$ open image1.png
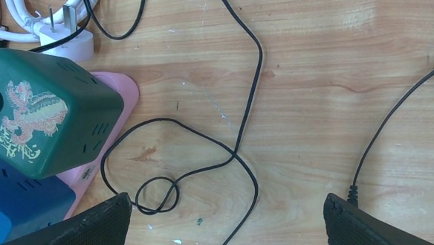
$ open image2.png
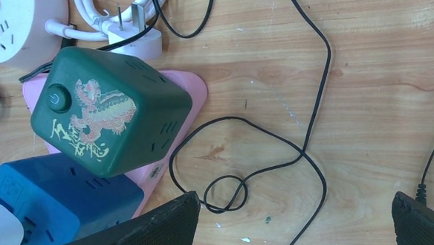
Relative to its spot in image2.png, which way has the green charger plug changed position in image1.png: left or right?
left

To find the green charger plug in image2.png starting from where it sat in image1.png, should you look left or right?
right

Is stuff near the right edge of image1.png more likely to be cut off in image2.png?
yes

